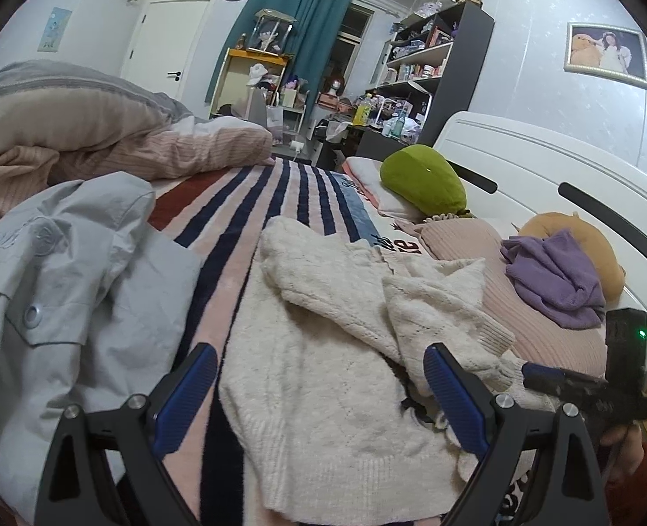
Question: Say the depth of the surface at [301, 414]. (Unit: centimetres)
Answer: ~19.9 centimetres

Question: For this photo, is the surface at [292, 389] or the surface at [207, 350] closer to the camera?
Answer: The surface at [207, 350]

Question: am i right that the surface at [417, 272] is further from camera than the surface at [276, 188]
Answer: Nope

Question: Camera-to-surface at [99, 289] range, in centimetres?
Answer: ~16.2 centimetres

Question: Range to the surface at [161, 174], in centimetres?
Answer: ~55.6 centimetres

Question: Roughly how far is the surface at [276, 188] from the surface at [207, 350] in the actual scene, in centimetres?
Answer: ~76.4 centimetres

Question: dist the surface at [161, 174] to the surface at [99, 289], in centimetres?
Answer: ~51.2 centimetres

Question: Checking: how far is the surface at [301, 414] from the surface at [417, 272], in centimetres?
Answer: ~38.7 centimetres

